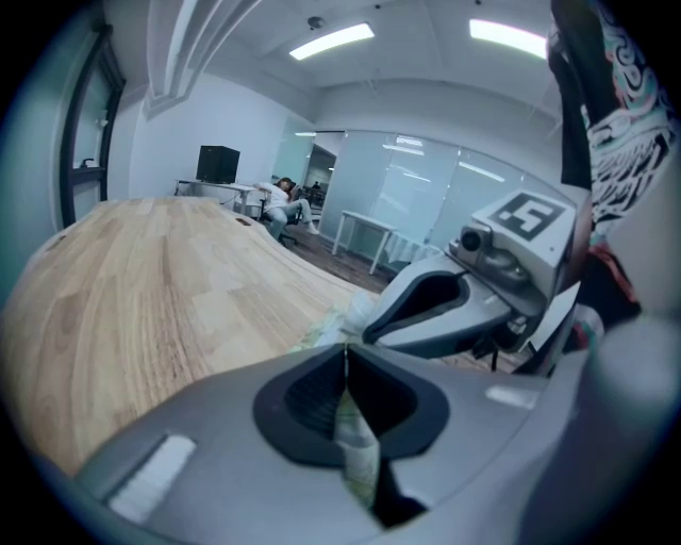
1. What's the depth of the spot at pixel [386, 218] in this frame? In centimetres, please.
about 282.5 centimetres
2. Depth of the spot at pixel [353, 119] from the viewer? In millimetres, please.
about 2721 millimetres
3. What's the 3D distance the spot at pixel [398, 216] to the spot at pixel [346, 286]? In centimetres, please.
about 270.8 centimetres
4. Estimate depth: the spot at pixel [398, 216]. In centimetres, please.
about 270.5 centimetres
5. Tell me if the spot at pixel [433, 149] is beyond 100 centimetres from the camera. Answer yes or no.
yes
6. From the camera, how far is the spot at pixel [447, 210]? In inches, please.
about 88.7 inches
